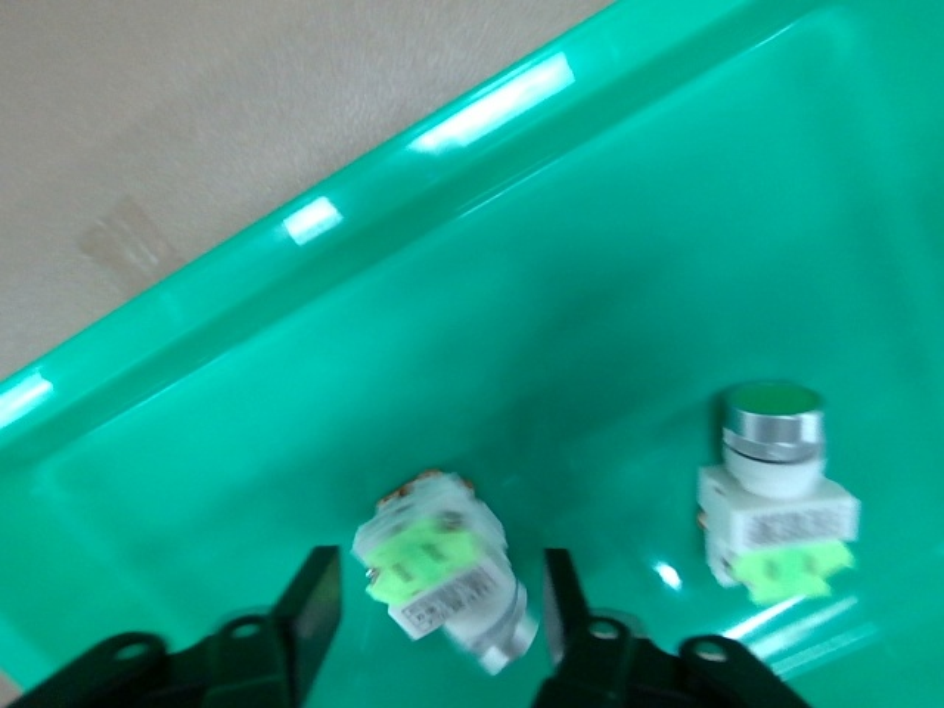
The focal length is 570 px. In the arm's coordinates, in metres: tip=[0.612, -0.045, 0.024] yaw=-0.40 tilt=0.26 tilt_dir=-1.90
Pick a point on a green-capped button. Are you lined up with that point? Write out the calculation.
Green-capped button: at (444, 577)
Spot straight below the gripper: (441, 566)
Offset right in the image ≈ 0.001 m
Offset up in the image ≈ -0.004 m
Image right, in the arm's axes = (cos(yaw), sin(yaw)) = (cos(-0.40), sin(-0.40)) = (0.921, -0.389)
Image up, in the arm's axes = (-sin(yaw), cos(yaw)) = (0.389, 0.921)
Move = offset right × image right + offset up × image up = 0.001 × (0.921, -0.389) + (-0.004) × (0.389, 0.921) = (-0.001, -0.004) m
Goal = tip + move = (0.612, -0.045) + (-0.001, -0.004) = (0.611, -0.049) m
Distance to move = √((-0.001)² + (-0.004)²) = 0.004 m
Lined up (within 0.02 m)? 0.004 < 0.02, so yes
